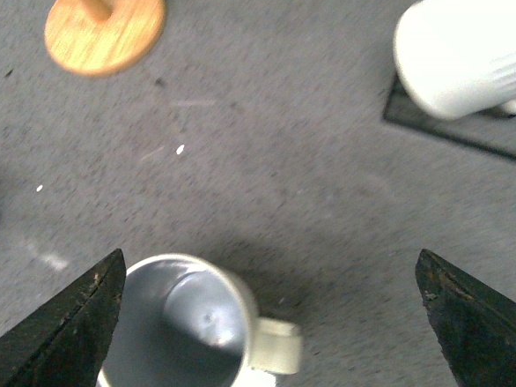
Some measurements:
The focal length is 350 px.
Measured left/right from the fingertips, the cup at pixel column 190, row 330 sits 4.1 centimetres left.
Measured from the camera, the cup at pixel column 190, row 330 is 25.8 centimetres away.
